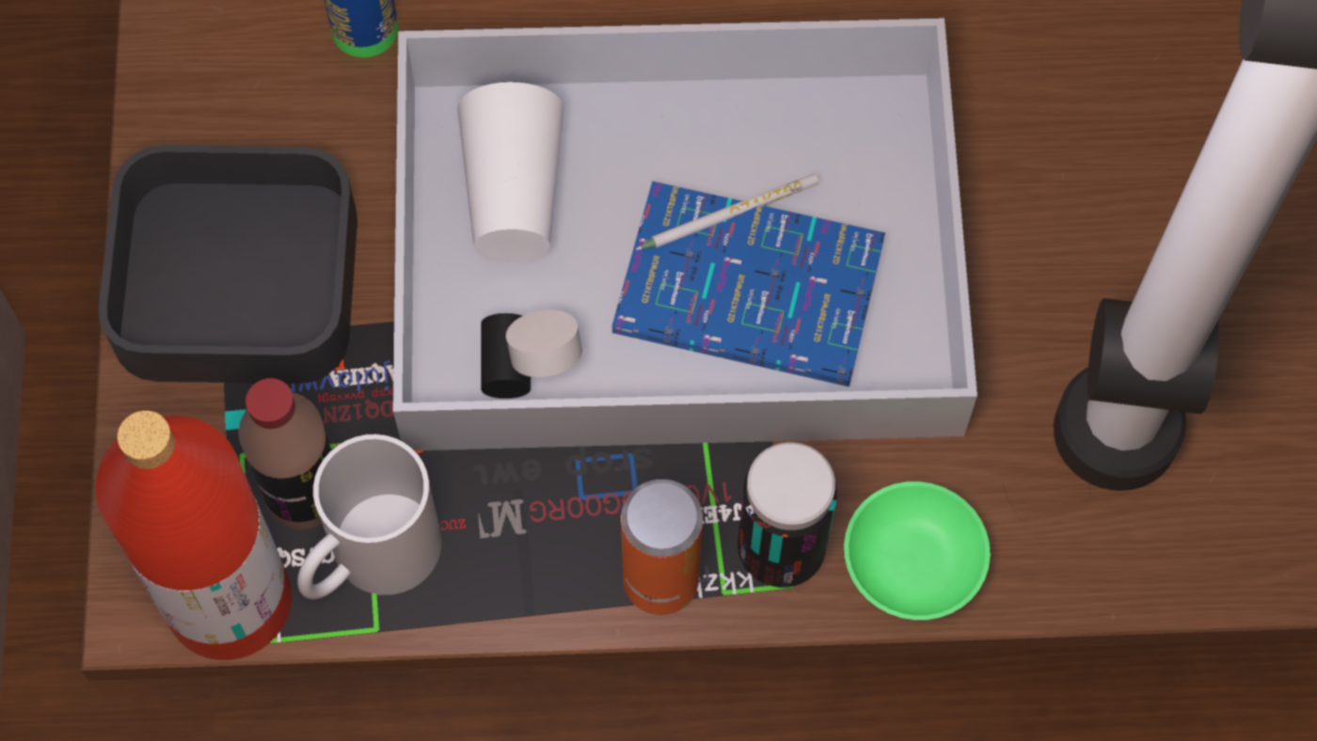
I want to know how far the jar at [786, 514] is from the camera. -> ~1.6 metres
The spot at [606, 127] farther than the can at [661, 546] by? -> ~0.3 metres
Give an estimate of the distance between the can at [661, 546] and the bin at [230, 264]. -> ~0.4 metres
